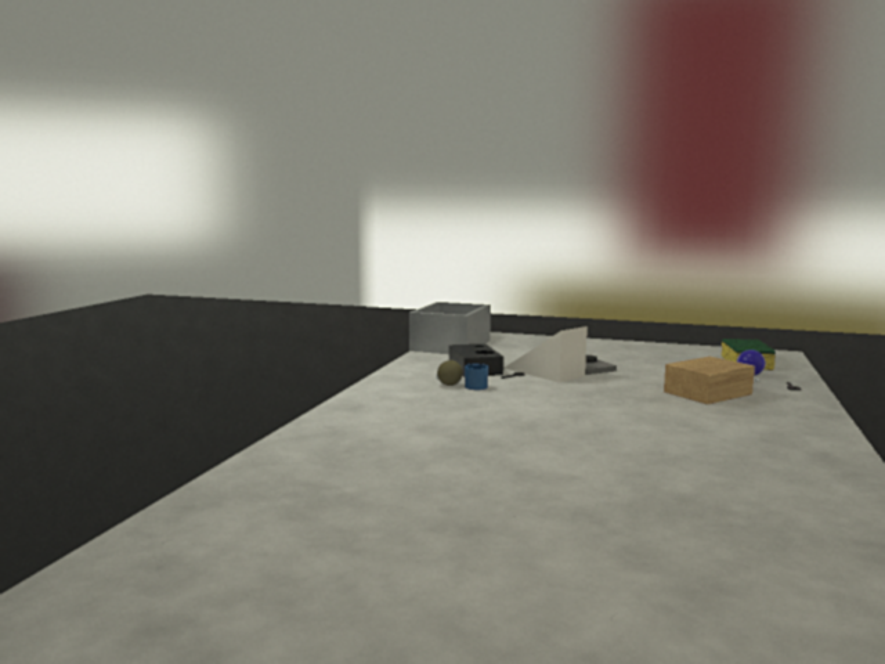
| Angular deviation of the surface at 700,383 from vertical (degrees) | 0 |
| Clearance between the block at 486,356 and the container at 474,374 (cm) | 4.6 |
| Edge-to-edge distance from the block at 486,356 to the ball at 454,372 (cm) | 3.7 |
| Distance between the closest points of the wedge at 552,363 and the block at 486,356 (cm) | 1.5 |
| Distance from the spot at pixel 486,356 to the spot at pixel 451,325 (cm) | 16.5 |
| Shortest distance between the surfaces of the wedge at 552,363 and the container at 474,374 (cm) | 10.4 |
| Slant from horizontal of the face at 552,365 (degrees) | 90 |
